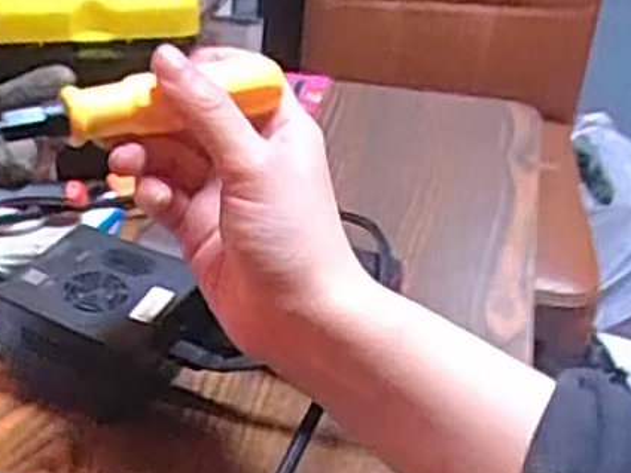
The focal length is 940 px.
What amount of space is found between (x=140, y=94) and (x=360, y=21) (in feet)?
3.151

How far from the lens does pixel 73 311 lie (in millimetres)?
410

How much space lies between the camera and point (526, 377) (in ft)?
1.121

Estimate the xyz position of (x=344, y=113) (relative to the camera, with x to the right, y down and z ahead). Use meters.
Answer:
(0.020, -0.092, 0.731)

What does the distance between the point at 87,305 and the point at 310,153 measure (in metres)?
0.139

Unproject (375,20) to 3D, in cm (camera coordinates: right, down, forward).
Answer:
(7.1, -27.1, 123.4)

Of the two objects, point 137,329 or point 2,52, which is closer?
point 137,329

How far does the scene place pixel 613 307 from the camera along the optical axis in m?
1.525

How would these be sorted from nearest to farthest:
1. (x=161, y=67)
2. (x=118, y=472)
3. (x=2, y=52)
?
(x=161, y=67)
(x=118, y=472)
(x=2, y=52)

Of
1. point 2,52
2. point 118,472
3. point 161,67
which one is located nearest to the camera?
point 161,67

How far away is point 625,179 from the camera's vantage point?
142.9cm

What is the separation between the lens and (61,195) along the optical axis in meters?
0.528

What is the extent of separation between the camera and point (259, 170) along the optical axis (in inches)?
12.51

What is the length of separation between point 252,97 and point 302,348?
9.2 centimetres

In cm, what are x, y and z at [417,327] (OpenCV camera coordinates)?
(3.4, 3.2, 33.3)

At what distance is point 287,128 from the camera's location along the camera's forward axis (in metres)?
0.343

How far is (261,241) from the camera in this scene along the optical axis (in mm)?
318

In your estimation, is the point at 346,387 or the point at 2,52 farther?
the point at 2,52

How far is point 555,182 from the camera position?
1337mm

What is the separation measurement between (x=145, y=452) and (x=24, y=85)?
244 millimetres

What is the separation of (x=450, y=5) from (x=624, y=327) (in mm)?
655
